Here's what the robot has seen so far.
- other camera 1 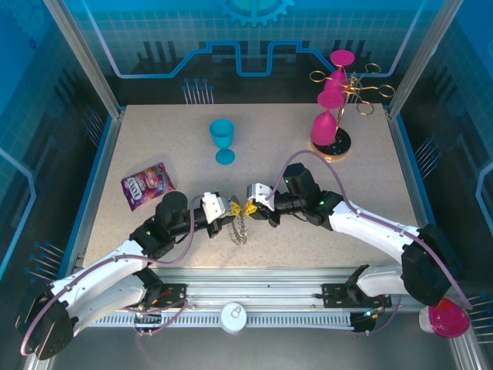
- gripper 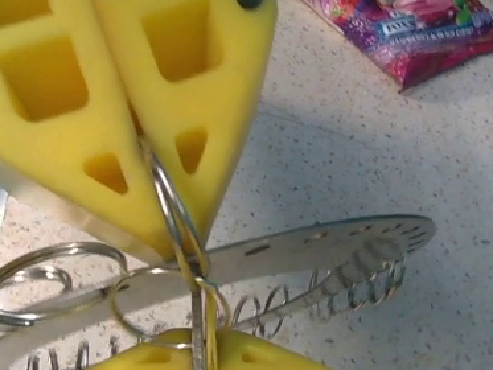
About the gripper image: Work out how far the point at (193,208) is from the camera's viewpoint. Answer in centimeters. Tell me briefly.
The point at (193,208) sits 7.3 cm from the camera.
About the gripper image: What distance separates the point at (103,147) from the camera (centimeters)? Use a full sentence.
In camera coordinates, the point at (103,147) has a depth of 6.8 cm.
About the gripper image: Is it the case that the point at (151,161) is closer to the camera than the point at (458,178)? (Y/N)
Y
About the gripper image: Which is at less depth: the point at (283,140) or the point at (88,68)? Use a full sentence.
In the comparison between the point at (283,140) and the point at (88,68), the closer to the camera is the point at (88,68).
